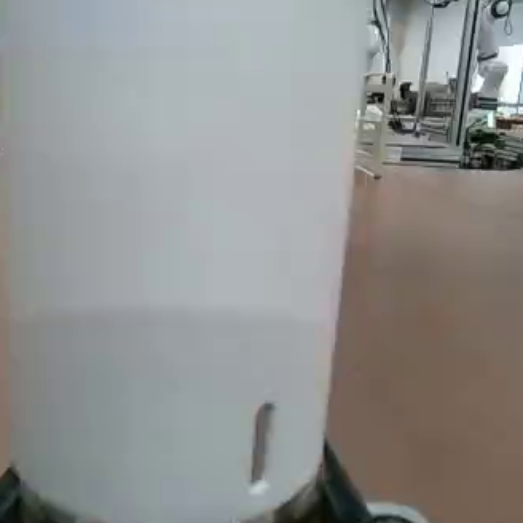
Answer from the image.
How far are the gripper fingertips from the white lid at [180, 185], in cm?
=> 9.0 cm
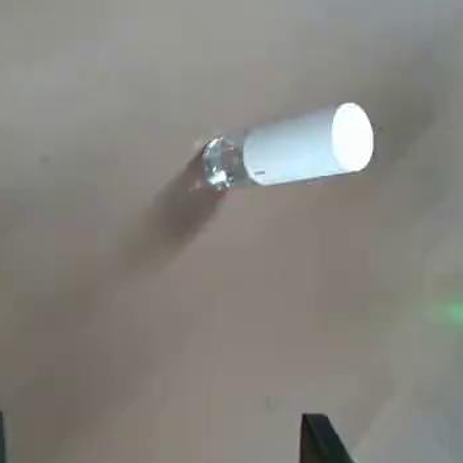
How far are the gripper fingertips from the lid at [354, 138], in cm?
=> 36.1 cm
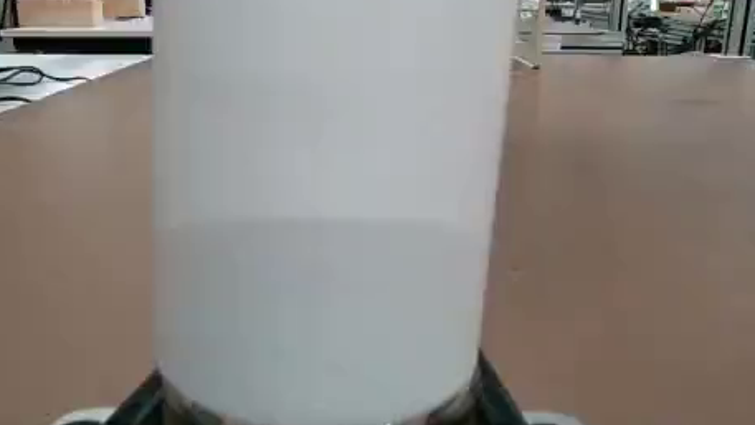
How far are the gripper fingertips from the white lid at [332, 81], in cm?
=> 9.5 cm
